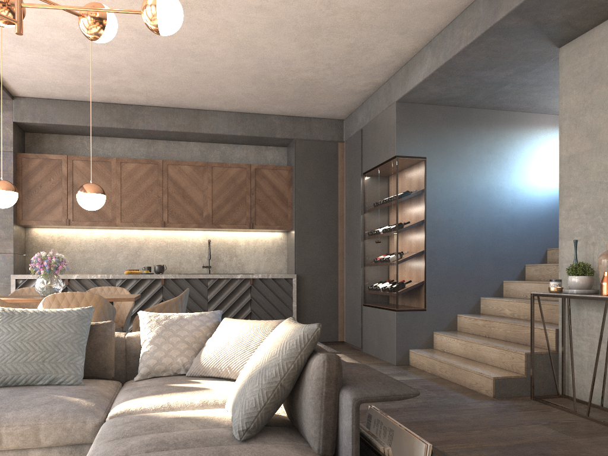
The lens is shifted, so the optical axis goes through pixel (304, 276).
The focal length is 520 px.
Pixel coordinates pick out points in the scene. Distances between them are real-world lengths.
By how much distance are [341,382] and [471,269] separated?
4241 mm

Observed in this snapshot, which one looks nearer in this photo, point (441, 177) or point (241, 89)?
point (441, 177)

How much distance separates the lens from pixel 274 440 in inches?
73.7

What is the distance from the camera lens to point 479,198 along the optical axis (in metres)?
5.70

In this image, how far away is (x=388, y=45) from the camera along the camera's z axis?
4.81 m

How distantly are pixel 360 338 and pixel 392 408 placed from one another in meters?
2.73

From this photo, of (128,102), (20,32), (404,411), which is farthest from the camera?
(128,102)

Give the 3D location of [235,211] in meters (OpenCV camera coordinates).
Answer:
(-0.91, -0.86, 6.93)

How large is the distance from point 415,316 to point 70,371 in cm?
367

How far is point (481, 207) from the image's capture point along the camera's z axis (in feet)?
18.7

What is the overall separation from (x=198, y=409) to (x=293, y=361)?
782 mm

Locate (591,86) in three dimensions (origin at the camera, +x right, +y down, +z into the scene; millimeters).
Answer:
(2111, -1392, 3848)

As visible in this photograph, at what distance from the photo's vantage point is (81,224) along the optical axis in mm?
6476

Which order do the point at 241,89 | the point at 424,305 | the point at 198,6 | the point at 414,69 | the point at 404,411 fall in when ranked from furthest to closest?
the point at 241,89, the point at 424,305, the point at 414,69, the point at 198,6, the point at 404,411

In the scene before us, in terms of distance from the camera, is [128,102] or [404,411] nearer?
[404,411]

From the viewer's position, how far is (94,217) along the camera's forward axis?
6.52 meters

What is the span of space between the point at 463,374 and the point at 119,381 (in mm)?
2810

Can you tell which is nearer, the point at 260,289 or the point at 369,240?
the point at 369,240

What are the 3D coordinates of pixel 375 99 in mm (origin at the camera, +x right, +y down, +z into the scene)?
(821, -2027, 6017)

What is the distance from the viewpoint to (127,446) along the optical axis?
5.90ft

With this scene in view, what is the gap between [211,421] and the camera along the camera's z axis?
2065mm

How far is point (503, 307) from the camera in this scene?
209 inches

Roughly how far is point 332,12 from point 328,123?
2.87 meters
